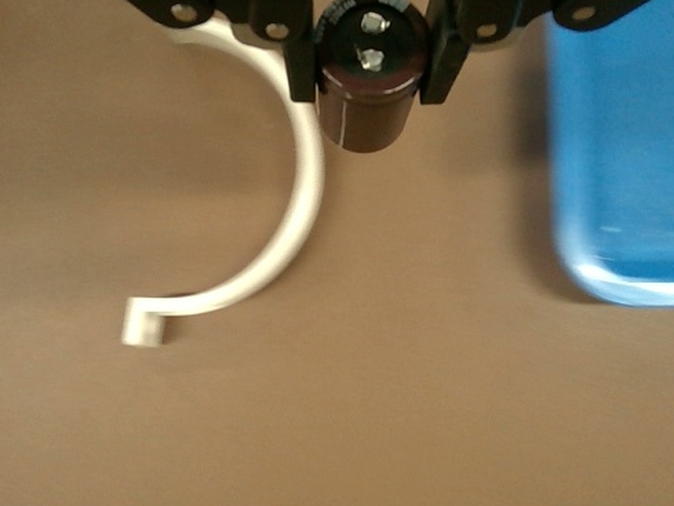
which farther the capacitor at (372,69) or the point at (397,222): the point at (397,222)
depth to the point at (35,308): 30 cm
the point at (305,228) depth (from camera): 27 cm
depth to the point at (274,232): 29 cm
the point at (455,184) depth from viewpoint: 29 cm
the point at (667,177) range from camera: 28 cm
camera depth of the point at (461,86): 29 cm
